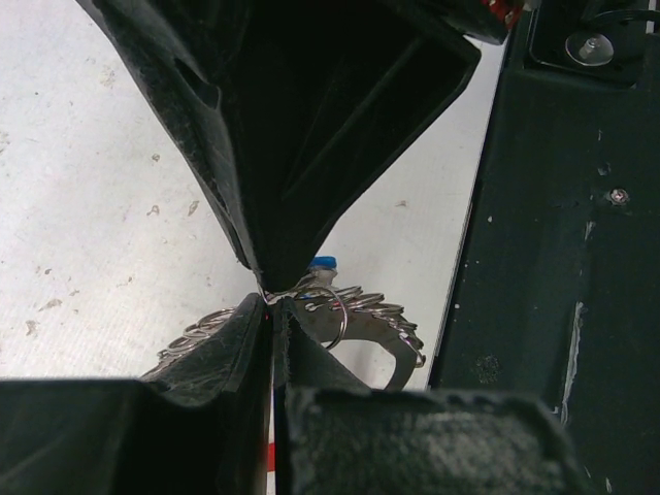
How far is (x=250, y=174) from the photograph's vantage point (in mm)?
88

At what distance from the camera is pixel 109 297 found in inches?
9.50

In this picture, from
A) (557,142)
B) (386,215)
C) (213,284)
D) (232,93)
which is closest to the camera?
(232,93)

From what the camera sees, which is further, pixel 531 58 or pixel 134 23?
pixel 531 58

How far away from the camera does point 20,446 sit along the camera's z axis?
0.093 feet

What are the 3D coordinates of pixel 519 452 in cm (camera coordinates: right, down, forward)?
(1.3, 1.4, 3.1)

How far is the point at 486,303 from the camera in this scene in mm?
252

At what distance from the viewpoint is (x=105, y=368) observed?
0.227m

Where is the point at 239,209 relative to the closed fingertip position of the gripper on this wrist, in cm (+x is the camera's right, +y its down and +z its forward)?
(-0.1, -2.7, -4.9)

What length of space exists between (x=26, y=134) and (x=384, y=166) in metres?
0.275

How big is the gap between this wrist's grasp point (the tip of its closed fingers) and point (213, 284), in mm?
110

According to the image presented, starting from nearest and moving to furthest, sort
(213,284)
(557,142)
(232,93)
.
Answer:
1. (232,93)
2. (213,284)
3. (557,142)

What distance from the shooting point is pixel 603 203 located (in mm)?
276

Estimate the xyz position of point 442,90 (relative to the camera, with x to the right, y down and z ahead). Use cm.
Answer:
(2.5, -3.5, 10.2)

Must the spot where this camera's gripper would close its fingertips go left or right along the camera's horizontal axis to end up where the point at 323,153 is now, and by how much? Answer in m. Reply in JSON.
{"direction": "right", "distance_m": 0.018}

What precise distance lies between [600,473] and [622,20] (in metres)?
0.286

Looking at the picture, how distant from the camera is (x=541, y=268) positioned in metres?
0.260

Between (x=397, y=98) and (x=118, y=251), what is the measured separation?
21.0 centimetres

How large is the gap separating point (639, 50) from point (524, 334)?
21.4 centimetres

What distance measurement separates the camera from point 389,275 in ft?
0.836

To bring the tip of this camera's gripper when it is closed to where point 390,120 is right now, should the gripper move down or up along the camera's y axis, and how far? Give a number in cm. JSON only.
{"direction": "up", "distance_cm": 4.8}

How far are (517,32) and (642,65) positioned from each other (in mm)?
81

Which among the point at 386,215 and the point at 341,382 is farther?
the point at 386,215

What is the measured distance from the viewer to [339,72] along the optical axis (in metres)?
0.090

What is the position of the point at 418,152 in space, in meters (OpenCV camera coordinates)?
(0.054, -0.059, 0.285)

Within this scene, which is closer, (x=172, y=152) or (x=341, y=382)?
(x=341, y=382)

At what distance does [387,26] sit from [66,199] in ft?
0.814
